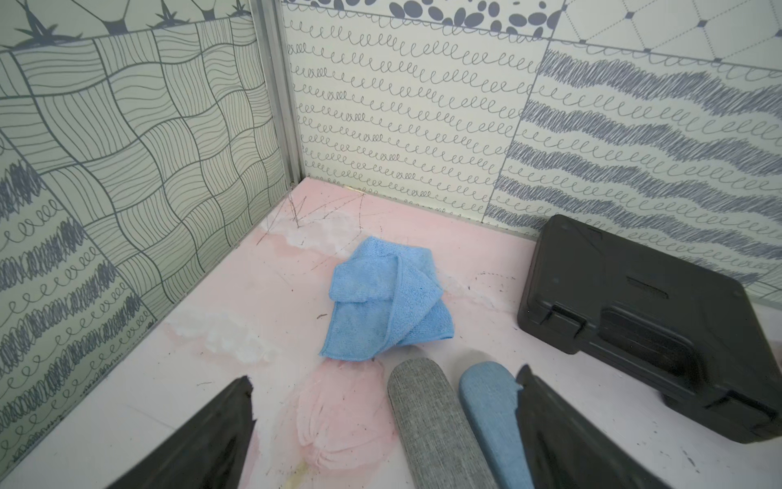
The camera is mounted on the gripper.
Query: Should a centred tool travel towards or away from the left side of the frame to grab the black carry case at <634, 316>?
Result: Away from
Query: Suppose the image is mirrored across its horizontal midline. Is the black carry case at <634, 316> then left or right of centre?
Result: Right
